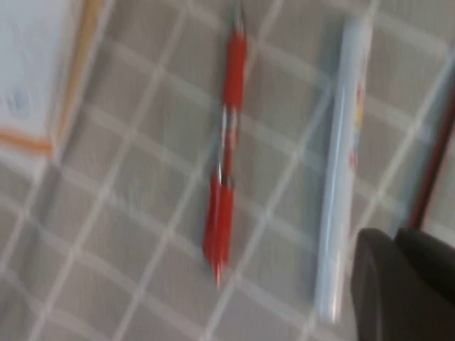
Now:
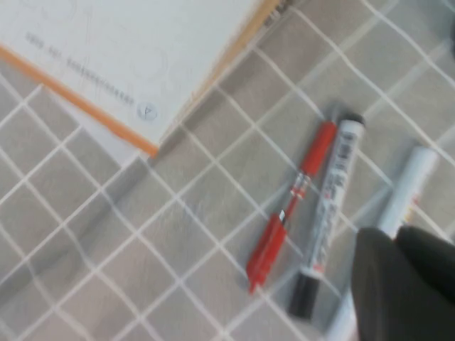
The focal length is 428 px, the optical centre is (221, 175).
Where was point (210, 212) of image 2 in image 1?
[143, 195]
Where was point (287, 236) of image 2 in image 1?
[235, 193]
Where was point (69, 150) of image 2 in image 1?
out of view
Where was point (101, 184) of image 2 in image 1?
[22, 206]
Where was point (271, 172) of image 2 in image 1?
[194, 126]
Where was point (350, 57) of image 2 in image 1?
out of view
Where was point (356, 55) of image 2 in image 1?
out of view
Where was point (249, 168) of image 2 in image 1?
[168, 130]
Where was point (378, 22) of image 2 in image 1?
out of view
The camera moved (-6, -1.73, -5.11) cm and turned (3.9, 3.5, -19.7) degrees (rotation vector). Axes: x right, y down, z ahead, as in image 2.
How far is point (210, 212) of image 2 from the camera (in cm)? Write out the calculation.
In image 1: (143, 195)
Lens distortion: small
With the camera's turn undone = (143, 195) rotated by (-3.9, -3.5, 19.7) degrees = (109, 192)
Parallax in x = 109 − 210 = -101 px
Pixels from centre = 109 − 221 = -112 px
Depth = (focal length × move right − pixels from centre × move ahead) ÷ parallax = (428 × (-6) − (-112) × (-5.11)) ÷ (-101) = (-2568 − 572.32) ÷ (-101) = -3140.32 ÷ (-101) = 31.1 cm
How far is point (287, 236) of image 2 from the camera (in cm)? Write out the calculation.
In image 1: (235, 193)
Lens distortion: small
With the camera's turn undone = (235, 193) rotated by (-3.9, -3.5, 19.7) degrees = (197, 221)
Parallax in x = 197 − 287 = -90 px
Pixels from centre = 197 − 221 = -24 px
Depth = (focal length × move right − pixels from centre × move ahead) ÷ parallax = (428 × (-6) − (-24) × (-5.11)) ÷ (-90) = (-2568 − 122.64) ÷ (-90) = -2690.64 ÷ (-90) = 29.9 cm
